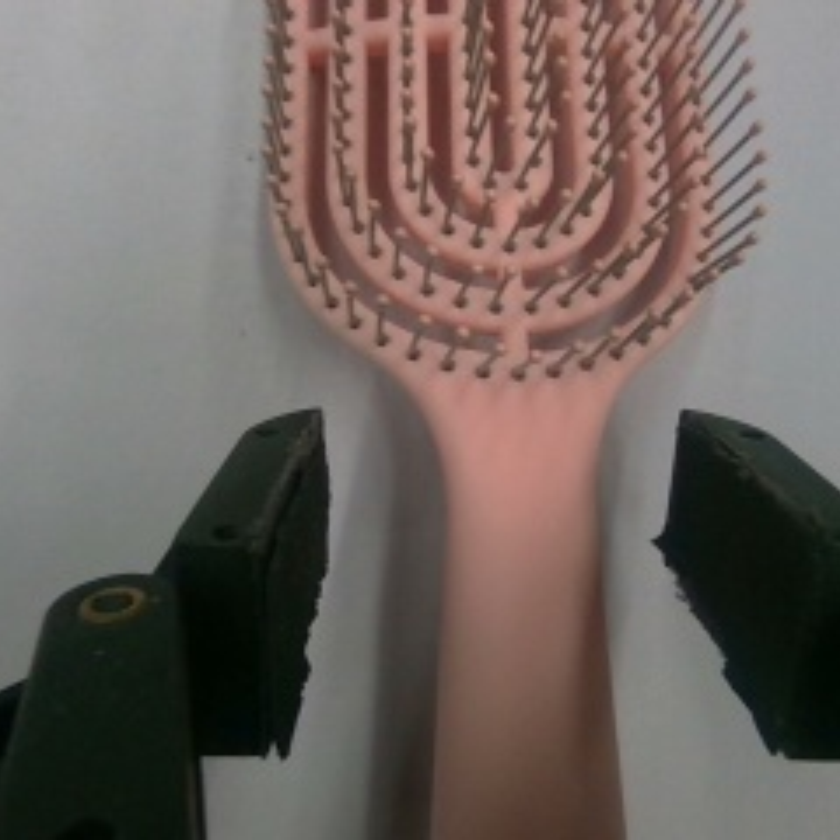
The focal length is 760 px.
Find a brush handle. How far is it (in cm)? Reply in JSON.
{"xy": [523, 736], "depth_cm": 9.0}
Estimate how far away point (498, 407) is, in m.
0.099
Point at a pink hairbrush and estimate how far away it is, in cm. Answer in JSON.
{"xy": [512, 162], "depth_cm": 11.1}
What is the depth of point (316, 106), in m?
0.117
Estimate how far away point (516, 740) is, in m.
0.090
